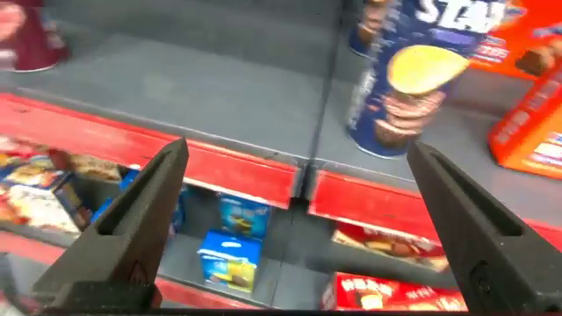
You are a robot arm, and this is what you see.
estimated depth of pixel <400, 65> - 19.9cm
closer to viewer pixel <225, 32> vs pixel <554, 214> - Pixel <554, 214>
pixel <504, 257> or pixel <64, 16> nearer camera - Pixel <504, 257>
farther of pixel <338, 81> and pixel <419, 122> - Pixel <338, 81>
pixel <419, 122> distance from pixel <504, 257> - 17.2cm
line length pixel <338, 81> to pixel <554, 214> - 22.4cm
